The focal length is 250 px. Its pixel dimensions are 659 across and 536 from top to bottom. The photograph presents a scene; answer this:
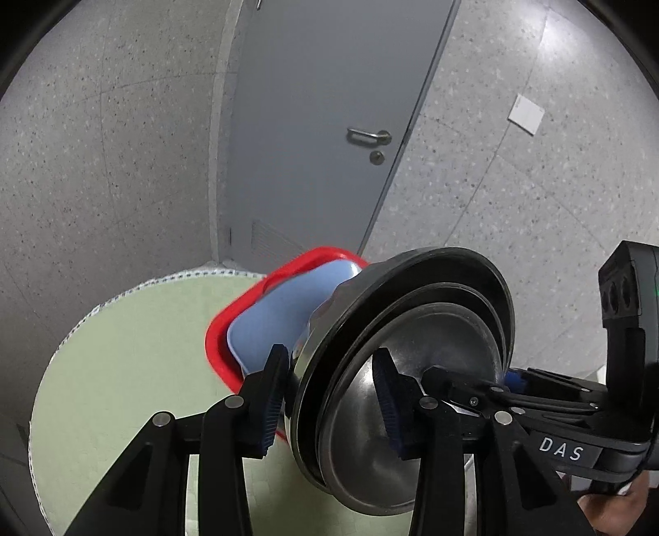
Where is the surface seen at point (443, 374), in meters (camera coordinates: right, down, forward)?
(0.067, 0.052, 0.136)

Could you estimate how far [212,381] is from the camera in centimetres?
23.4

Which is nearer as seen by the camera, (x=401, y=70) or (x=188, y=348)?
(x=188, y=348)

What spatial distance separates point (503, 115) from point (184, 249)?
1.59 m

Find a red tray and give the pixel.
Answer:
[243,305]

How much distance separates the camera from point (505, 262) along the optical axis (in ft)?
2.25

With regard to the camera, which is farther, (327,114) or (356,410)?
(327,114)

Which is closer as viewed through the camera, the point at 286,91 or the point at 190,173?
the point at 286,91

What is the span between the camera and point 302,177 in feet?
3.21

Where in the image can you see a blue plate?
(280, 318)

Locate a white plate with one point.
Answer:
(526,114)

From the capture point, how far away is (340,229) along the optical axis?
101.7 centimetres

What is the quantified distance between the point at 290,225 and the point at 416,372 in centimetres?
110.2

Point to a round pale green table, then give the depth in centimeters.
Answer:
[136, 371], 20.9 centimeters

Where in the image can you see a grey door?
(330, 124)

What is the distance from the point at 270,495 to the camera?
0.17 metres

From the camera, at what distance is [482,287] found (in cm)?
13.4

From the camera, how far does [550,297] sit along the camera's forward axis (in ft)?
2.06

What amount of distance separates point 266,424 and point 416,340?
0.300 ft

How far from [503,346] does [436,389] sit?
63 mm

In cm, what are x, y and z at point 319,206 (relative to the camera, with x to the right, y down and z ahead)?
(-4.5, -32.1, 101.3)

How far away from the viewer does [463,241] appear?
0.74m
